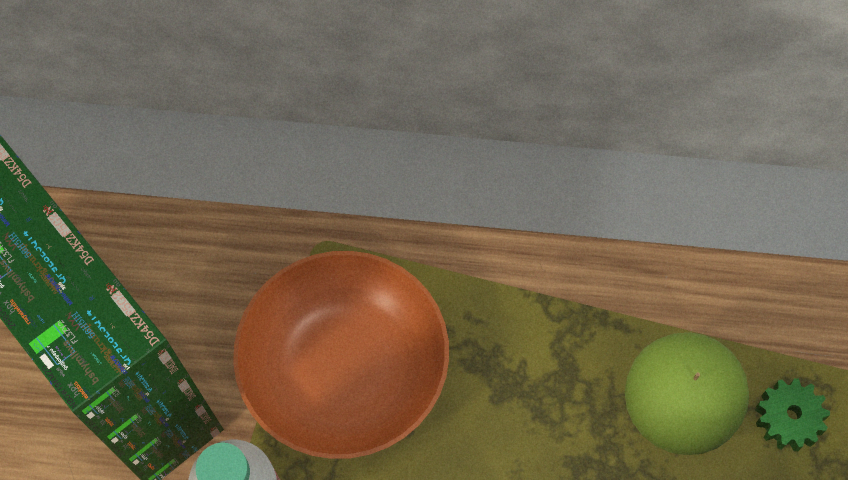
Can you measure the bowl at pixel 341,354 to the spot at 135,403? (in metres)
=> Best guess: 0.202 metres.
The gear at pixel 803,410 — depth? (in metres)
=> It's about 0.970 metres away.
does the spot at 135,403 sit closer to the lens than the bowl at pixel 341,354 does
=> Yes.
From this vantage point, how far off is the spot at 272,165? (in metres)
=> Roughly 1.714 metres.
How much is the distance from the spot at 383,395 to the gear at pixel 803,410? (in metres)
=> Straight line: 0.282 metres.
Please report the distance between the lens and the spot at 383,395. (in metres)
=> About 0.989 metres.
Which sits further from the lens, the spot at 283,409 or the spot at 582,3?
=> Probably the spot at 582,3.
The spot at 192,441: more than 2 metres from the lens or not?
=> No.
